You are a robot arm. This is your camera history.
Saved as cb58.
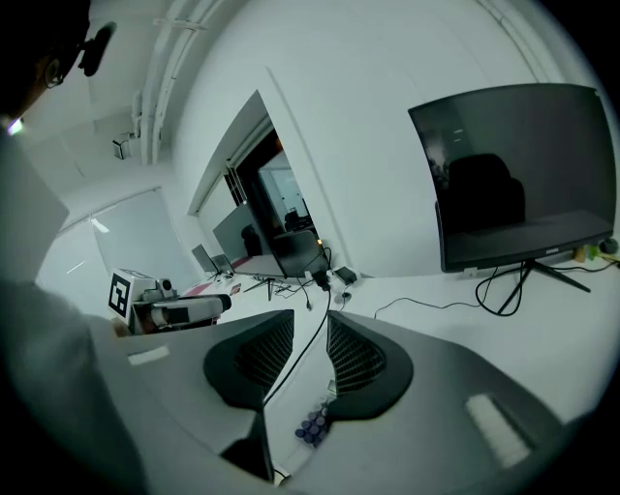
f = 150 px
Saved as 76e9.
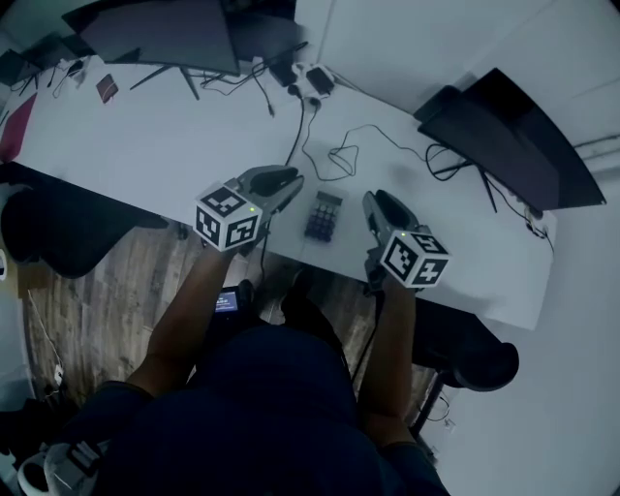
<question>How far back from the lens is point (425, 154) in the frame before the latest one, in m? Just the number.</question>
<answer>0.214</answer>
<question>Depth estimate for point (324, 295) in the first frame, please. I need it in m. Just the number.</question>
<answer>0.568</answer>
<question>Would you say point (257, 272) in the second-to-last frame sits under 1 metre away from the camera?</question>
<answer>Yep</answer>
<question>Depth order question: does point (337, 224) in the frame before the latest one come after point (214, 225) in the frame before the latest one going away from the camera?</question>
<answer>Nope</answer>
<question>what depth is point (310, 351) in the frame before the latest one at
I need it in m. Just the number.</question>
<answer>0.346</answer>
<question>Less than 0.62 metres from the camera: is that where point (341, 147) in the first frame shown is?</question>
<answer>Yep</answer>
